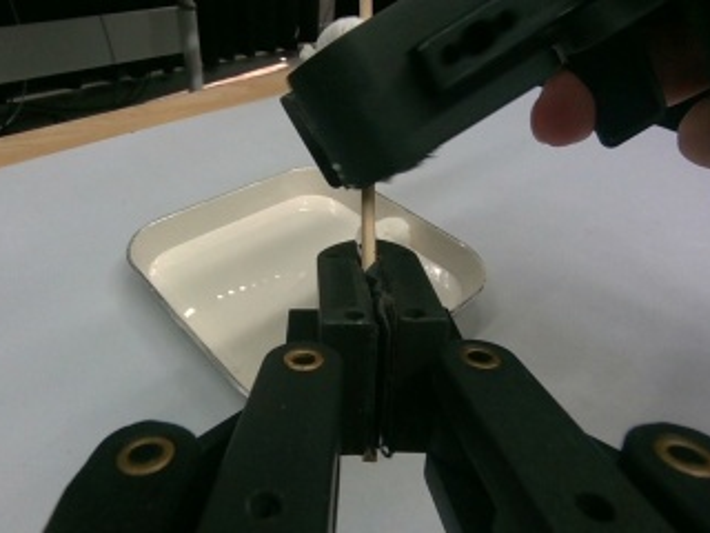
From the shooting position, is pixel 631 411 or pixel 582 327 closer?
pixel 631 411

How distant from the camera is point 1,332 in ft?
0.716

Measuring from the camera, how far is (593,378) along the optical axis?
0.236 meters

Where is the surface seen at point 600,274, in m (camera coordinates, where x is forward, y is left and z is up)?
(0.297, -0.145, -0.005)

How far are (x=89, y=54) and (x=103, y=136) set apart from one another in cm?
134.7

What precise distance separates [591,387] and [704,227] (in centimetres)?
19.1

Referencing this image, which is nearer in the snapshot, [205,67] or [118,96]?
[118,96]

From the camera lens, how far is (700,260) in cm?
31.6

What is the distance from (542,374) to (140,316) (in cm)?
19.8

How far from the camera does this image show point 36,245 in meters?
0.267

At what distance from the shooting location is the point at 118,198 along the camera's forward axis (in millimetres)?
311

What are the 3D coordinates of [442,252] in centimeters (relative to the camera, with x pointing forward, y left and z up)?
(28.0, -4.9, 0.8)

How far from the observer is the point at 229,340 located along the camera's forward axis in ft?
0.745

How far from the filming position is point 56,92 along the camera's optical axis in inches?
71.86

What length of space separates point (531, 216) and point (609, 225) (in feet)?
0.168

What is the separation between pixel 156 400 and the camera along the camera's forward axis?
0.200m

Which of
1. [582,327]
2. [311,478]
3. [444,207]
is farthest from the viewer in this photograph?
[444,207]

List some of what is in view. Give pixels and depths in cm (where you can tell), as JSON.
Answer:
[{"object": "thin wooden skewer", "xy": [364, 227]}, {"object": "dish", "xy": [178, 238], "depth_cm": 27.3}]
